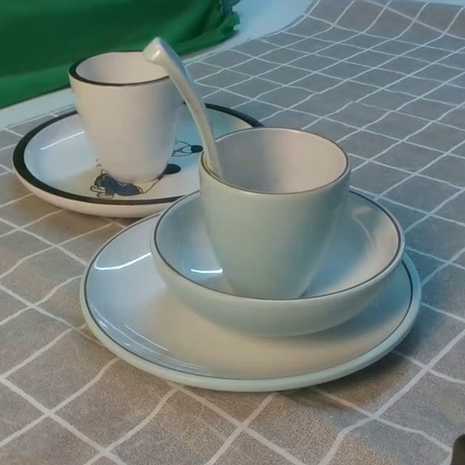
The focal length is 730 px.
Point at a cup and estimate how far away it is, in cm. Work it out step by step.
Position in the image: (275, 202)
Edge pixels: (204, 212), (343, 212)
Apparent span = 343 − 204 = 139 px
Physical span ≈ 6.7 cm
Depth = focal length × physical span / apparent span = 730 × 6.7 / 139 = 35.2 cm
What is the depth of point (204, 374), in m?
0.338
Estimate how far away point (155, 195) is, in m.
0.514
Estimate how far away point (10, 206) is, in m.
0.516
